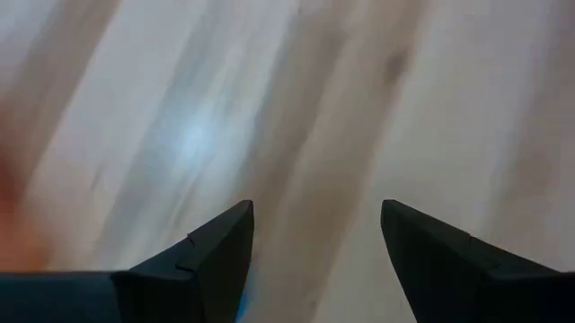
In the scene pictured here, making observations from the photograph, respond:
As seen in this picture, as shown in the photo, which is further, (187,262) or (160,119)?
(160,119)

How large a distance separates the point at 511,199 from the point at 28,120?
29.8 cm

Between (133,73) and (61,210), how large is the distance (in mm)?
85

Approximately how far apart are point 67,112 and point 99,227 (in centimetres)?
6.5

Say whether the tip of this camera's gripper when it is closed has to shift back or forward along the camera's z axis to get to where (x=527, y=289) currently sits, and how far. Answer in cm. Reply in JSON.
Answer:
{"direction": "back", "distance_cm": 6.3}

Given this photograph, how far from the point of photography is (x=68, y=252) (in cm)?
15.5

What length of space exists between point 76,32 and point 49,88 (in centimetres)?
3.4

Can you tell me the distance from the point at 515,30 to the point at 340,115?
14.2 cm

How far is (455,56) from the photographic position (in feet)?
0.634

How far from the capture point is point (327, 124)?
0.179 metres

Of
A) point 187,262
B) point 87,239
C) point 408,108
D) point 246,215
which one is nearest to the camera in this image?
point 187,262

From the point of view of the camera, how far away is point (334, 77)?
0.180 m

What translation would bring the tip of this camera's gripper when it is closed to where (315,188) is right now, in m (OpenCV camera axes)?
(0.005, -0.004, 0.067)

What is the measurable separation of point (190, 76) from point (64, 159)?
0.269ft

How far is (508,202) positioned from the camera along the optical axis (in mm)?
195

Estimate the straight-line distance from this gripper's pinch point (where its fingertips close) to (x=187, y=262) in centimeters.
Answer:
5.8

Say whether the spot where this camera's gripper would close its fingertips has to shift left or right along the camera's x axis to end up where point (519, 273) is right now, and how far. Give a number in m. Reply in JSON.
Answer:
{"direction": "right", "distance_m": 0.036}

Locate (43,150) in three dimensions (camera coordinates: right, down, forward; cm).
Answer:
(-13.3, -0.8, 15.5)

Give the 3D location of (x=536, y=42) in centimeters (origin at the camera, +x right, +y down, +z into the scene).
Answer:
(17.4, -8.6, 20.3)

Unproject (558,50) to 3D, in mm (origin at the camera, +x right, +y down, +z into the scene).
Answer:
(191, -81, 205)

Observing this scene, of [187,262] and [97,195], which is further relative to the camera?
[97,195]

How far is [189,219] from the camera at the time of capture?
0.542ft

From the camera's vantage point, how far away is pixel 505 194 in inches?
7.68

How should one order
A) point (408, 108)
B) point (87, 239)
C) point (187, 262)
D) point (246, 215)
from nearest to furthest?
point (187, 262) → point (246, 215) → point (87, 239) → point (408, 108)

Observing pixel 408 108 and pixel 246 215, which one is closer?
pixel 246 215

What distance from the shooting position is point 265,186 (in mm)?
172

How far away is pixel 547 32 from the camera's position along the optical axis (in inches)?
8.04
